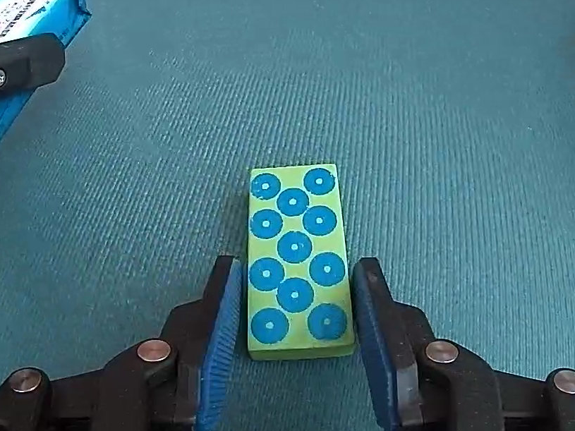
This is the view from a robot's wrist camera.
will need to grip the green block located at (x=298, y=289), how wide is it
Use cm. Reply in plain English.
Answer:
A grasp on the green block located at (x=298, y=289) requires a jaw opening of about 2.8 cm.
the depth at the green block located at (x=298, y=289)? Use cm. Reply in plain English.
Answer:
From where the picture was taken, the green block located at (x=298, y=289) is about 11.5 cm away.
